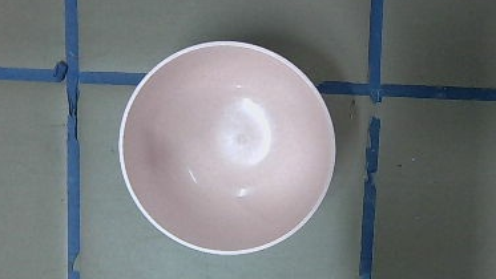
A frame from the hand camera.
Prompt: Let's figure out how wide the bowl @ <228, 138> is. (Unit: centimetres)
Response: 15 centimetres

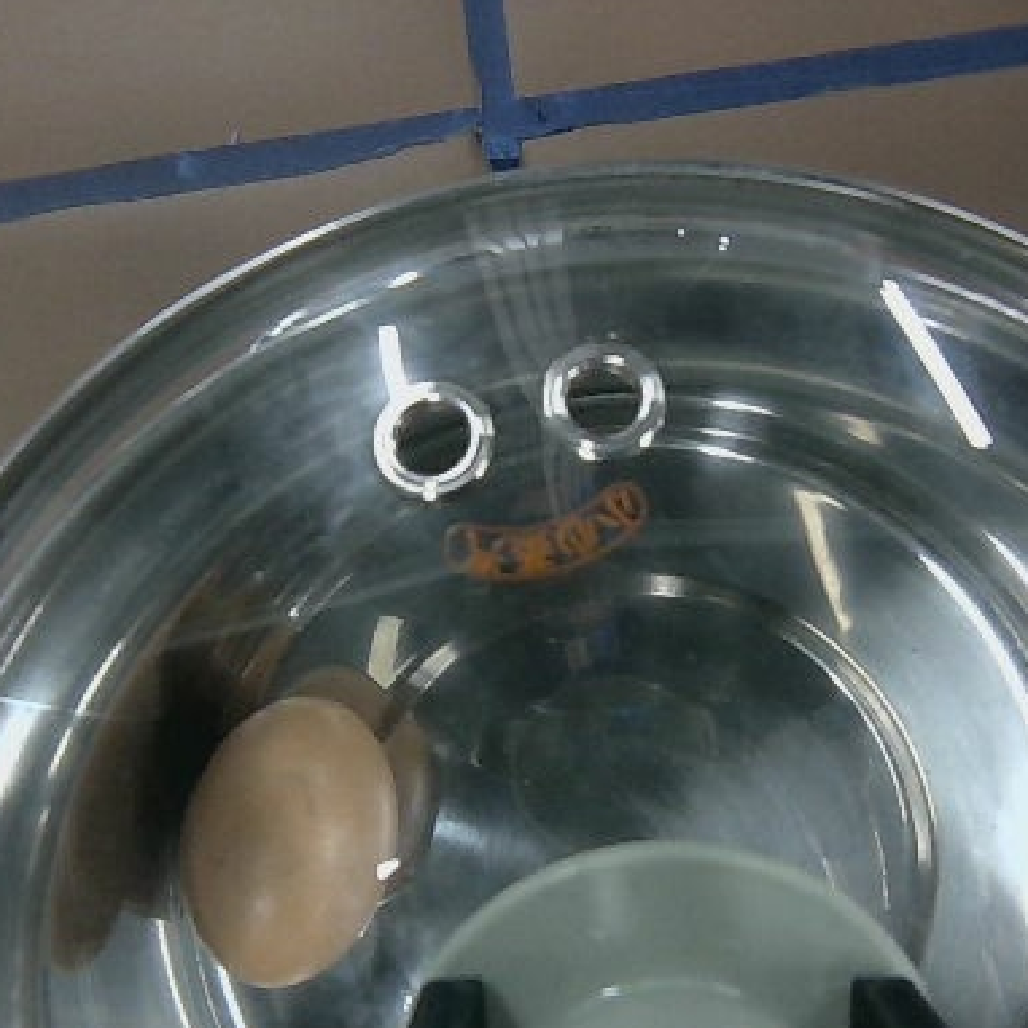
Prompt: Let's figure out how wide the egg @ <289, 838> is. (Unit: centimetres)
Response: 4 centimetres

